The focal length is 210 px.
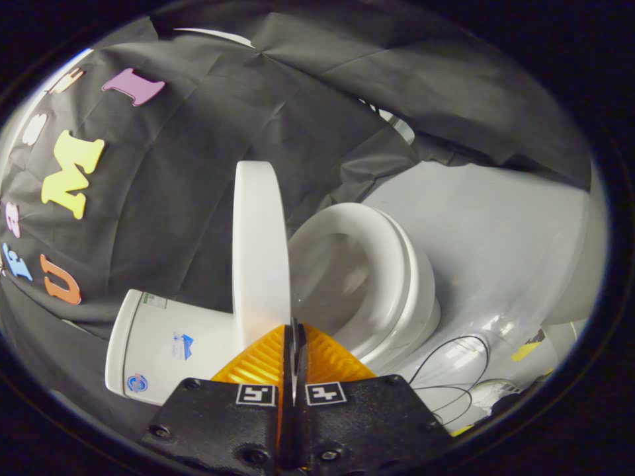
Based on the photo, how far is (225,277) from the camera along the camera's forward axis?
41.46 inches

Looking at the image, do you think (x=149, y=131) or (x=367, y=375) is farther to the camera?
(x=149, y=131)

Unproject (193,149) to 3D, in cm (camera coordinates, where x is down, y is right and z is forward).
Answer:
(-42.8, -50.1, 69.9)

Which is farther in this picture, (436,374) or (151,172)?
(151,172)

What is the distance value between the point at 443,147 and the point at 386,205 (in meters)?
0.43

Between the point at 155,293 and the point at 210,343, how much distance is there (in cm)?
73.4

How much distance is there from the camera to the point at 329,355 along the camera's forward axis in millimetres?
99

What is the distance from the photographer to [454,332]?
1.457 ft

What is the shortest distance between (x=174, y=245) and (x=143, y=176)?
401 millimetres

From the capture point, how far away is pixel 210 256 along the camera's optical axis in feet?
3.15

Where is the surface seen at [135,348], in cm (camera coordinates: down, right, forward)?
(27.3, -37.7, 25.9)

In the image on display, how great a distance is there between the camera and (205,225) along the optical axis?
0.88 meters

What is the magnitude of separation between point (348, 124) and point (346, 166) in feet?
0.86

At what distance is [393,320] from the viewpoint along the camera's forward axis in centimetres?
22.2

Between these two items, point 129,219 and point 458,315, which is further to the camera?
point 129,219

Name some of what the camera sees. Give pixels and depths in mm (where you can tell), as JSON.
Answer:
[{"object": "toilet lid", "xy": [260, 244]}, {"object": "seat ring", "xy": [374, 264]}, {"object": "cistern", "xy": [163, 350], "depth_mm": 309}]

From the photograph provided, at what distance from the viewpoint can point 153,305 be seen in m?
0.41

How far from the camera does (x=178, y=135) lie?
630 mm
